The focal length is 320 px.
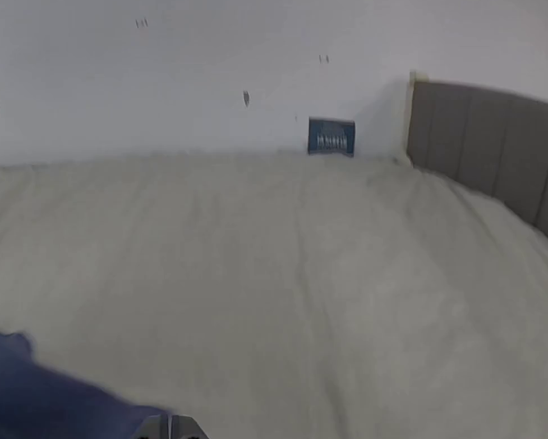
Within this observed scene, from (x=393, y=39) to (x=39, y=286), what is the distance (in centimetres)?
131.0

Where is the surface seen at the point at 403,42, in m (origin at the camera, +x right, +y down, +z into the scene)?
(0.525, -0.669, 1.071)

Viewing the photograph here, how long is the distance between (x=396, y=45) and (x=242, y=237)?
3.512 feet

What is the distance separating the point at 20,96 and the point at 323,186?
1.120 meters

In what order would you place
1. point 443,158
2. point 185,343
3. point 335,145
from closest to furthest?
1. point 185,343
2. point 443,158
3. point 335,145

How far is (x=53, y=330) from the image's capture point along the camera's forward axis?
0.236 m

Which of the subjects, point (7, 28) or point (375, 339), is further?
point (7, 28)

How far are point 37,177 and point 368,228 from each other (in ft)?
2.719

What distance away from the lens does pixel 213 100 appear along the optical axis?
1061 millimetres

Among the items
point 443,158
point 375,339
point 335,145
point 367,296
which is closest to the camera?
point 375,339

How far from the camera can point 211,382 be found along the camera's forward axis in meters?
0.222

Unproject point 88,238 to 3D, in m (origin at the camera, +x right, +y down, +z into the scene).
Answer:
(-0.263, 0.020, 0.403)

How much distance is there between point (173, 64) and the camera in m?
0.988

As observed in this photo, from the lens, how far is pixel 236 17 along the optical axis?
0.962 metres

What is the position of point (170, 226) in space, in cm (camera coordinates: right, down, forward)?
(-15.4, 0.9, 46.0)

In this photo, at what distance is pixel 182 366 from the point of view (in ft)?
0.761

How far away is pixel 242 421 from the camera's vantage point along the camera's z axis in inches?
7.69

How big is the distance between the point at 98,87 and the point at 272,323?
1062mm

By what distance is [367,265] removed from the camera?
41.2cm

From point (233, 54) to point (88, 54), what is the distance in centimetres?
49.9

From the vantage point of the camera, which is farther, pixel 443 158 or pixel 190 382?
pixel 443 158

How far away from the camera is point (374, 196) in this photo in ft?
2.175
